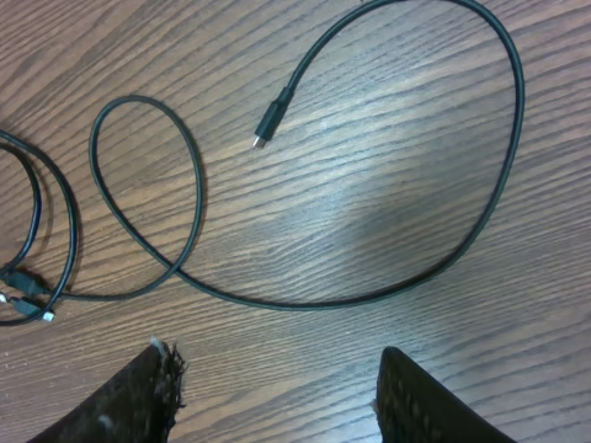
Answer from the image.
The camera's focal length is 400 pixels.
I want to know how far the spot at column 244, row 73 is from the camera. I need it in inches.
10.0 inches
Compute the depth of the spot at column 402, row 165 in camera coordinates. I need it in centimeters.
24.2 centimeters
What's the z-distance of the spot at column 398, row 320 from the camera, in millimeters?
255 millimeters
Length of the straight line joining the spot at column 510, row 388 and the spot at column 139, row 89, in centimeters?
30.8 centimeters
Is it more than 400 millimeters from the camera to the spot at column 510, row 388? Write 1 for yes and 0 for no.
0
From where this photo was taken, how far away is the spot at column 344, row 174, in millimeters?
250 millimeters
